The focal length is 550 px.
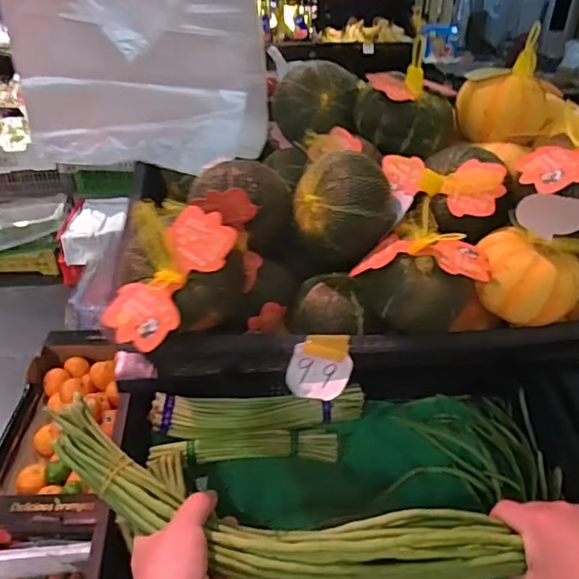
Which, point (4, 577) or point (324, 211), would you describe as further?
point (4, 577)

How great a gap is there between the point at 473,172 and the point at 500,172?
0.03 metres

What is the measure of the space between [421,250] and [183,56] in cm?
38.0

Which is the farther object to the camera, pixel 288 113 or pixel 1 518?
pixel 1 518

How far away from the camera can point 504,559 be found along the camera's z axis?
0.47 metres

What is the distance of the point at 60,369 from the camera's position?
141.7 cm

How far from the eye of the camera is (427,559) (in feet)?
1.50

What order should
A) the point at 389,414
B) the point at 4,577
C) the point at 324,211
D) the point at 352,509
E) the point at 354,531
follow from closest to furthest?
the point at 354,531, the point at 324,211, the point at 352,509, the point at 389,414, the point at 4,577

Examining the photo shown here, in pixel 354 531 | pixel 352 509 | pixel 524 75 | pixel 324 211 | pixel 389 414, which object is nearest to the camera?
pixel 354 531

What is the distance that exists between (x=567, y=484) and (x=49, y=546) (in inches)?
36.41

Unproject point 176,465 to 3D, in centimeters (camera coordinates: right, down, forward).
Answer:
(-14.6, 22.7, 70.8)

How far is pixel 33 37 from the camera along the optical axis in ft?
2.23

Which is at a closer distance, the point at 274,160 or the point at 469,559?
the point at 469,559

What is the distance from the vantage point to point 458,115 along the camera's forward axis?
27.44 inches

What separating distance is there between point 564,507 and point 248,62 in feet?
1.87

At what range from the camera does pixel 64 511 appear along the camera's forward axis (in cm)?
104.3

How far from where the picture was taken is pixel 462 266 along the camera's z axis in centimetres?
48.6

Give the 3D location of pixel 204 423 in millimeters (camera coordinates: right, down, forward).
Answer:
(-117, 186, 762)

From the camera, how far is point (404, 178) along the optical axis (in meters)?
0.59

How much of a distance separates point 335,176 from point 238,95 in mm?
221

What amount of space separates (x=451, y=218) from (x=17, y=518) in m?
0.97

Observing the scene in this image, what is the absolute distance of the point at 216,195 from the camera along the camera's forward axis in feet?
1.74

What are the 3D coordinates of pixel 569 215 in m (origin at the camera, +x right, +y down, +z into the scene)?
(0.246, -0.065, 0.484)
